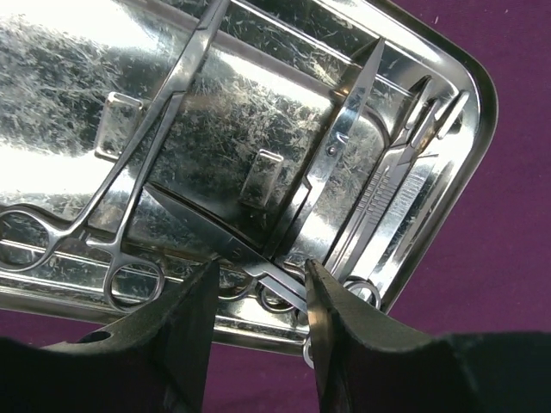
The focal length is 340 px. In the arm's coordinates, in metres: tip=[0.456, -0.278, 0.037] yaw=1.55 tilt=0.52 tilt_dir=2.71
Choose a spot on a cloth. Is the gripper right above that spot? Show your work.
Cloth: pixel (480, 280)
Going straight down, the gripper lands at: (258, 253)
Error right in the picture ≈ 0.141 m
Error up in the picture ≈ -0.037 m
Picture right, in the arm's axes = (cos(yaw), sin(yaw)) = (cos(1.55), sin(1.55)) = (0.021, 1.000)
Picture up, in the arm's axes = (-sin(yaw), cos(yaw)) = (-1.000, 0.021)
Move = error right × picture right + error up × picture up = 0.141 × (0.021, 1.000) + (-0.037) × (-1.000, 0.021) = (0.040, 0.140) m
Target = tip + move = (0.456, -0.278) + (0.040, 0.140) = (0.496, -0.138) m
Distance to move = √(0.040² + 0.140²) = 0.146 m
Lined up (within 0.02 m)? 0.146 ≥ 0.02, so no
